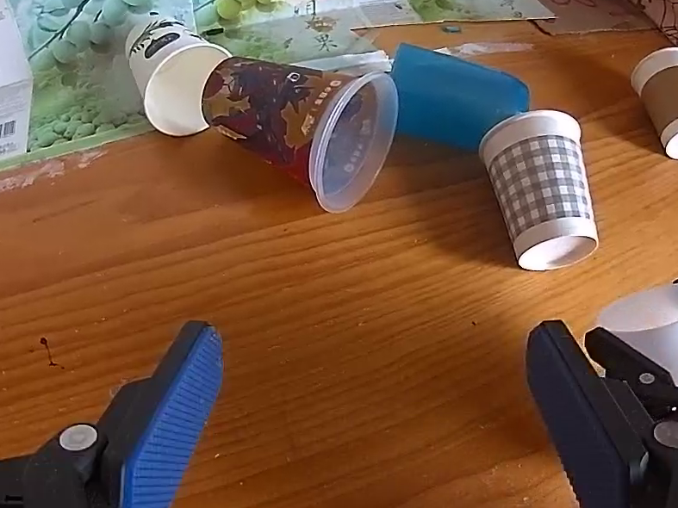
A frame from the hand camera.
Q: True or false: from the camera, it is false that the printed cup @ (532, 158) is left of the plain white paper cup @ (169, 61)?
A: true
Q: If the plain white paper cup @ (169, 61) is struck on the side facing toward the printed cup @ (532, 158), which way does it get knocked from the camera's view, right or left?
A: left
